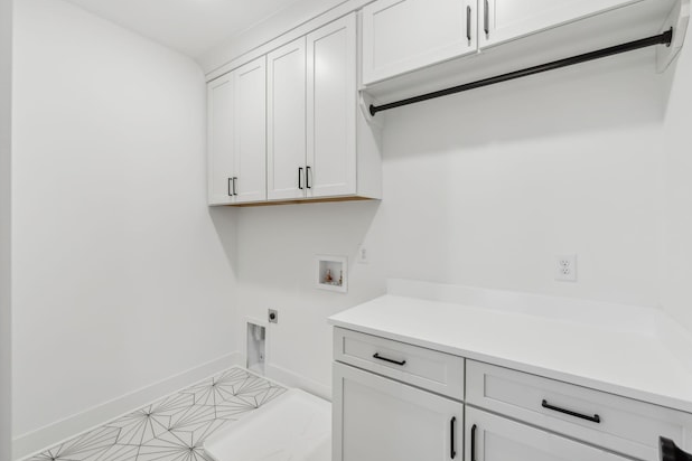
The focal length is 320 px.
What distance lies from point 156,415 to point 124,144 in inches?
70.1

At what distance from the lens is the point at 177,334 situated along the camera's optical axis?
7.91 ft

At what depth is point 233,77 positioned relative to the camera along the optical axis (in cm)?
232

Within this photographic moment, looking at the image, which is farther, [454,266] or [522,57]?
[454,266]

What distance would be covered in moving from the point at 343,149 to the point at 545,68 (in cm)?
97

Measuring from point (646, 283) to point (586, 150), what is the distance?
575 millimetres

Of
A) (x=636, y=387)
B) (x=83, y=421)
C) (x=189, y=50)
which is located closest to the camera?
(x=636, y=387)

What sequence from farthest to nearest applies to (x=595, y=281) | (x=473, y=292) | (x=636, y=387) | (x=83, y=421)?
(x=83, y=421), (x=473, y=292), (x=595, y=281), (x=636, y=387)

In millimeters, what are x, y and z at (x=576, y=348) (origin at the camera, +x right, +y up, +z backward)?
(780, -400, -1079)

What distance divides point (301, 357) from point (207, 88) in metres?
2.20

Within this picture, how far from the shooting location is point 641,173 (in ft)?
4.08

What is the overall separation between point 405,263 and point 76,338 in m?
2.00

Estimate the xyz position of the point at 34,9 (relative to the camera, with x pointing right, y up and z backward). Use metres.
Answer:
(-1.68, 1.19, -1.74)

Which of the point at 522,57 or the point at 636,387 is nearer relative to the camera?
the point at 636,387

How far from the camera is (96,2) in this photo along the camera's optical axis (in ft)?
6.16

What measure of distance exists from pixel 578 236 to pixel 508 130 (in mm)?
573

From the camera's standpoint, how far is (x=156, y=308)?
228cm

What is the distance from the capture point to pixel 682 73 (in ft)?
3.29

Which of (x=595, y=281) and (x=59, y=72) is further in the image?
(x=59, y=72)

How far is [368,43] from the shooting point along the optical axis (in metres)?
1.64

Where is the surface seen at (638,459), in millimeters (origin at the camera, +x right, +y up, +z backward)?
(771, -602, -836)

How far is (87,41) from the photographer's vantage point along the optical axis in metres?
1.95

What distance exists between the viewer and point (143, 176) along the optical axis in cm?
221
